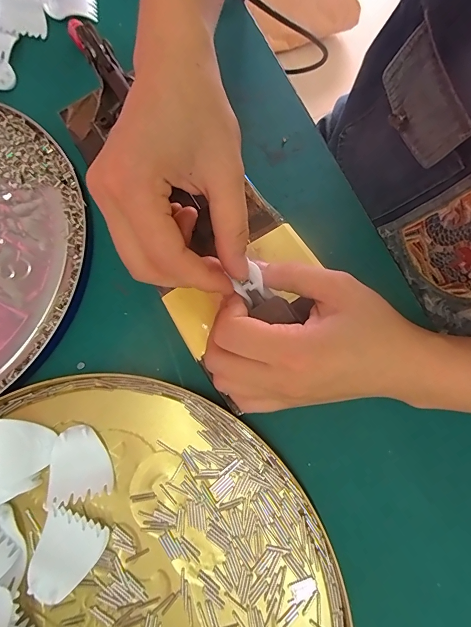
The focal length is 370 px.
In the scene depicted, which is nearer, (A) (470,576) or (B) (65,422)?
(B) (65,422)

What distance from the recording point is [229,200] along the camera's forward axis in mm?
184

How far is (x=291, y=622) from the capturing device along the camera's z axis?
0.710 feet

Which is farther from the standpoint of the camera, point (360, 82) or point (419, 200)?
point (360, 82)

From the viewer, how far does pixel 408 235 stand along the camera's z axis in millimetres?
310

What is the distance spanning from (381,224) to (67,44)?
12.64 inches

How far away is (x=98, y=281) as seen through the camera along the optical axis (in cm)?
27.4

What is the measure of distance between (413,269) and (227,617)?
281mm

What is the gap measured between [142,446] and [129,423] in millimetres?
18

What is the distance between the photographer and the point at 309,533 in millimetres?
227

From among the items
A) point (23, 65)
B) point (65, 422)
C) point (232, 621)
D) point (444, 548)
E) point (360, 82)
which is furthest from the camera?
point (444, 548)

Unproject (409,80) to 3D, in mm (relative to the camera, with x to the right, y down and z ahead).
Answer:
(127, -171, 265)

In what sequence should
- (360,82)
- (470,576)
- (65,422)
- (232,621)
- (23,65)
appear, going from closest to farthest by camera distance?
(232,621) < (65,422) < (23,65) < (360,82) < (470,576)

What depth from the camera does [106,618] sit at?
224 mm

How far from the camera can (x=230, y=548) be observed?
8.95 inches

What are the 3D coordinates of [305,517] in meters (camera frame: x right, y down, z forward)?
(0.044, 0.126, 0.229)

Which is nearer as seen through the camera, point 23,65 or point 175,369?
point 175,369

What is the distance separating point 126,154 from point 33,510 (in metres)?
0.23

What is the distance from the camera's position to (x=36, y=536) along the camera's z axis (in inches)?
9.34

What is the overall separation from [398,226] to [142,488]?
0.943ft

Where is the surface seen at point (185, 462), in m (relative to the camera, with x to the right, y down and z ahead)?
(-0.032, 0.097, 0.241)

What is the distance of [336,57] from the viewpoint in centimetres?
121.0
